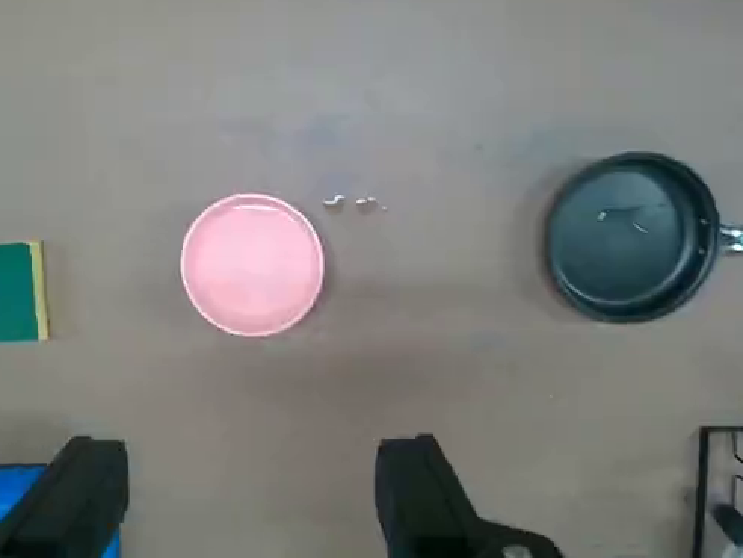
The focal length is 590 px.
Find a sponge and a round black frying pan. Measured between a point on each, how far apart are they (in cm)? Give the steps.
Sponge: pixel (5, 271), depth ≈ 60.0 cm
Round black frying pan: pixel (636, 233), depth ≈ 57.7 cm
Offset across the image ≈ 63.9 cm
Depth offset = 60.0 - 57.7 = 2.3 cm
Distance = √(offset across the image² + depth offset²) = √(63.9² + 2.3²) = 63.9 cm
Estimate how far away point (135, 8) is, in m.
0.572
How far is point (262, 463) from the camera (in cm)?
63.2
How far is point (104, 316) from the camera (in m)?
0.618
